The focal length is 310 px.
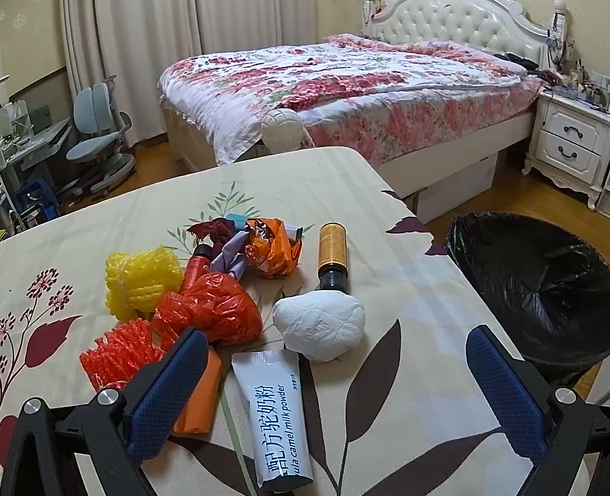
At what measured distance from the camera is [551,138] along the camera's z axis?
1.30 metres

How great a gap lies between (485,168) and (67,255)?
5.314 ft

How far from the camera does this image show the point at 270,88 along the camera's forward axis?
0.78 meters

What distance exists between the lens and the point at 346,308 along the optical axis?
0.19 m

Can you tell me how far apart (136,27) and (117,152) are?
110.4cm

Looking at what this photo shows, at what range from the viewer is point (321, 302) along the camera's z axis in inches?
7.45

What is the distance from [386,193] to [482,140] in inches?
43.88

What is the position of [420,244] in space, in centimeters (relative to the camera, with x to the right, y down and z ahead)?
(10.6, -0.3, 27.7)

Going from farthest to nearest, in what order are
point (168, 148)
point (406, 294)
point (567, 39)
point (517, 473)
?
point (168, 148) > point (567, 39) > point (406, 294) > point (517, 473)

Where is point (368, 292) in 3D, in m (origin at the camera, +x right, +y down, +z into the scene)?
(0.048, 0.034, 0.238)

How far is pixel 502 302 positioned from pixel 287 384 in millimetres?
364

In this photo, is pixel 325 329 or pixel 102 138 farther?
pixel 102 138

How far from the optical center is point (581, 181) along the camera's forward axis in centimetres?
124.5

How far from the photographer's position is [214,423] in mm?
166

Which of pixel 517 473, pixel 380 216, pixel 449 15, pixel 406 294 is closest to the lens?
pixel 517 473

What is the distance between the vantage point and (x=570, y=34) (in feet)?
3.58

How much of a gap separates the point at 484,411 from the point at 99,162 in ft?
9.26

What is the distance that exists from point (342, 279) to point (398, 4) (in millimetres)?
2896

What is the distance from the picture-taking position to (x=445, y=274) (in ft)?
0.81

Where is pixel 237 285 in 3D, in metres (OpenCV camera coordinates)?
(-0.044, 0.024, 0.203)

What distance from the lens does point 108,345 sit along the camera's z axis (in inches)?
6.00

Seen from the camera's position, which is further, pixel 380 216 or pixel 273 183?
pixel 273 183

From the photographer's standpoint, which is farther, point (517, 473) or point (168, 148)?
point (168, 148)
